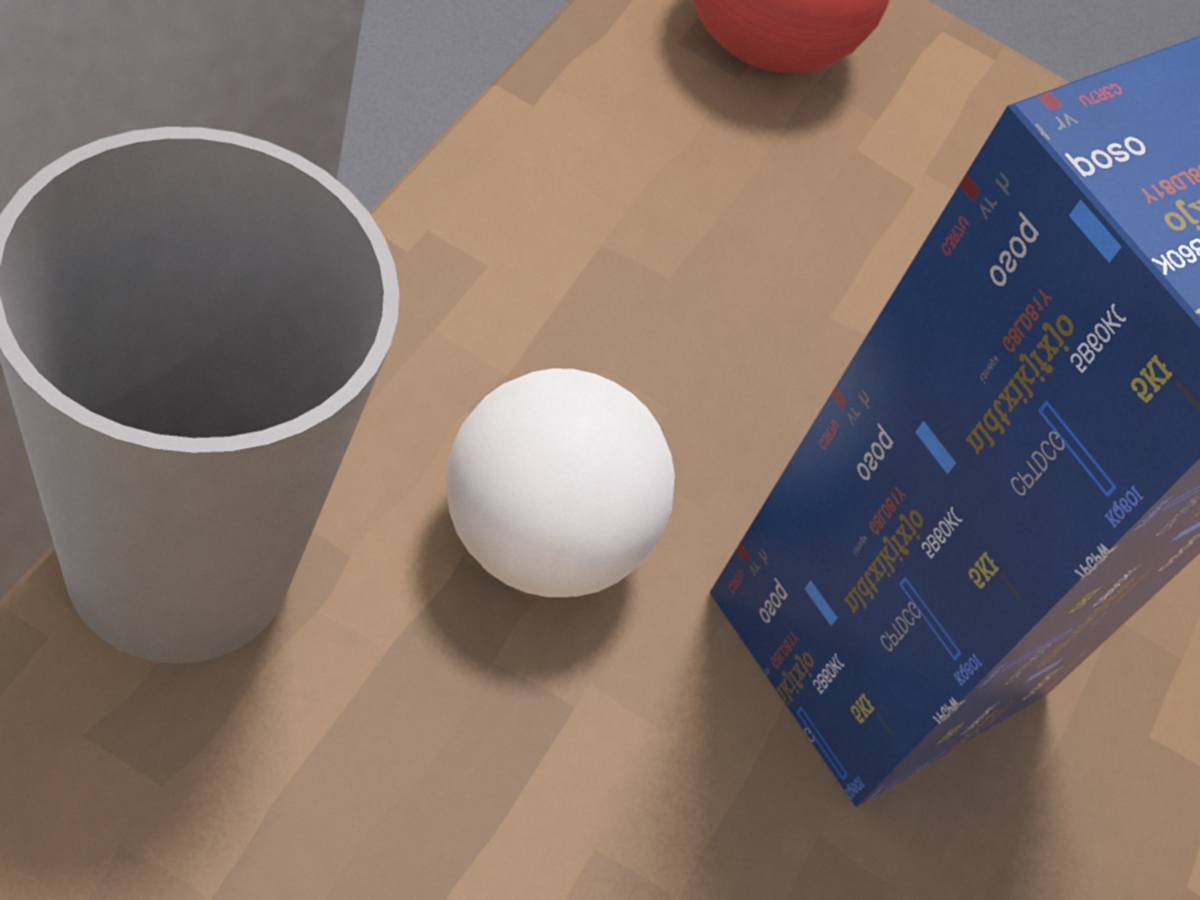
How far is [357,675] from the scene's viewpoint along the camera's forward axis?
420mm

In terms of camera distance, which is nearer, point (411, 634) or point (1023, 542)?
point (1023, 542)

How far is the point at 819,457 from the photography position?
38.9 cm

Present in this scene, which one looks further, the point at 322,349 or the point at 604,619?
the point at 604,619

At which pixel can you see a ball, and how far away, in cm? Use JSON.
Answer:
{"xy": [560, 483], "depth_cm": 40.0}

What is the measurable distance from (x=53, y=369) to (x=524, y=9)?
1179 millimetres

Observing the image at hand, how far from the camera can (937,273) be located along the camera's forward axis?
1.094 feet

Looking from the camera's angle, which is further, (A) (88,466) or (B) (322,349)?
(B) (322,349)

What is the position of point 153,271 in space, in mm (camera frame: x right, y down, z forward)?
(-97, -39, 376)

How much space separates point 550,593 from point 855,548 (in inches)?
3.03

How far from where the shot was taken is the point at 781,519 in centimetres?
41.2

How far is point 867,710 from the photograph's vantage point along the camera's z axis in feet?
1.346

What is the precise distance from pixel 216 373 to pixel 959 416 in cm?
17.4

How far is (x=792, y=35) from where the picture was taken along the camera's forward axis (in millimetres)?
531

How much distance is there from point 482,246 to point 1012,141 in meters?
0.223

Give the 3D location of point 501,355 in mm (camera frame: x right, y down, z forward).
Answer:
(-28, -26, 481)

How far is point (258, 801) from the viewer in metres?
0.397

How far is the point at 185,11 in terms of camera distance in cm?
61.8
